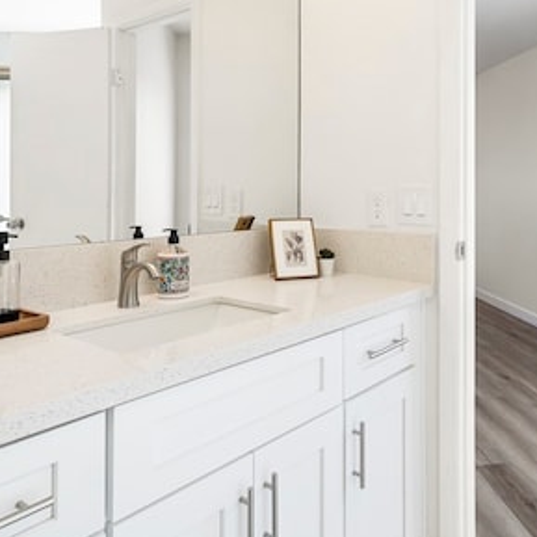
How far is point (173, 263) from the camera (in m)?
1.44
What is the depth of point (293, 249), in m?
1.76
